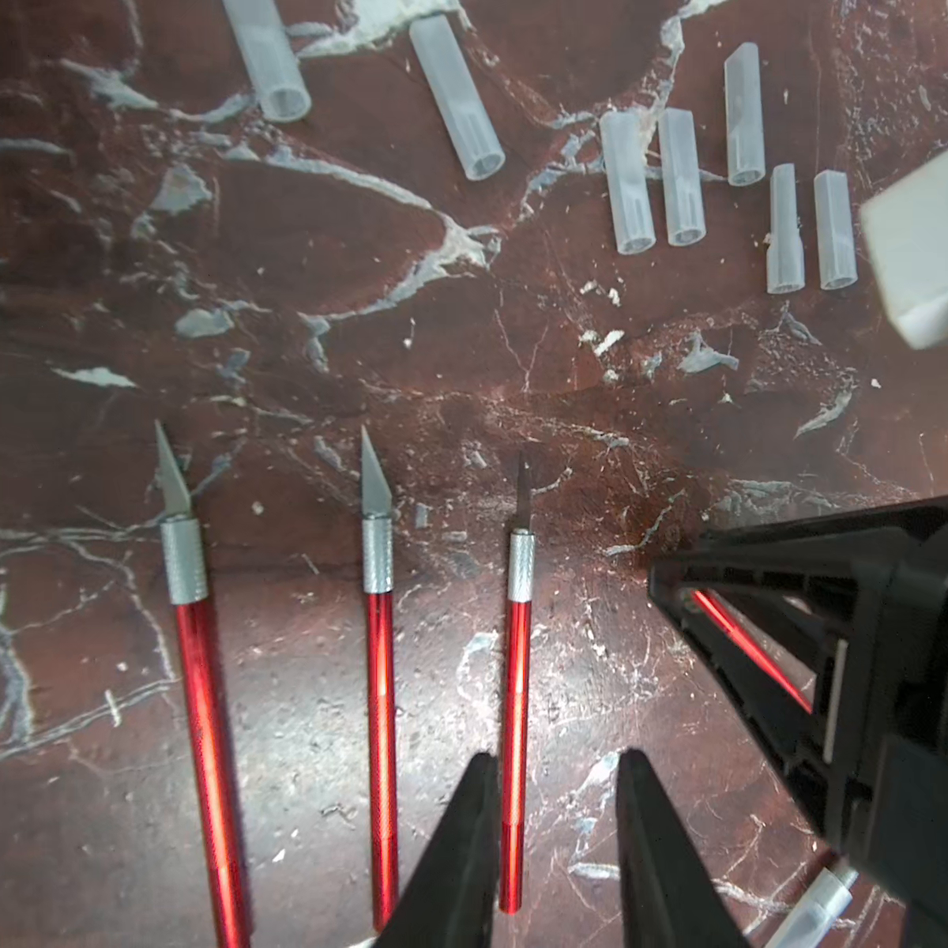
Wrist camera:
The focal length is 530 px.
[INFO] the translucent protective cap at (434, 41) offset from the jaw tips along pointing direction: 5 inches
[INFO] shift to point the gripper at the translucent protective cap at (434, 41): Left: 1 inch, up: 5 inches
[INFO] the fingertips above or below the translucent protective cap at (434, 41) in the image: Below
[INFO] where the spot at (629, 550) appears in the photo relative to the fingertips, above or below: Above
